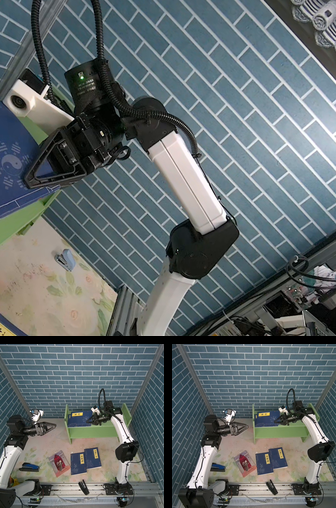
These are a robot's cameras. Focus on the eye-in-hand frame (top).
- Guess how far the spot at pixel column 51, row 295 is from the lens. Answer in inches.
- 22.9 in
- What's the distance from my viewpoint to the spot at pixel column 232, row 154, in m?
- 0.820 m
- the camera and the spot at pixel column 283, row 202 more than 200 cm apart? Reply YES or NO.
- NO
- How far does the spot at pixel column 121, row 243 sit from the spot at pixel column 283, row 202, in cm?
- 51.1 cm
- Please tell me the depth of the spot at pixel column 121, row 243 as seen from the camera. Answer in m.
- 0.866 m
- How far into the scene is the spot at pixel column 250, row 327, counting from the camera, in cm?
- 88.6 cm
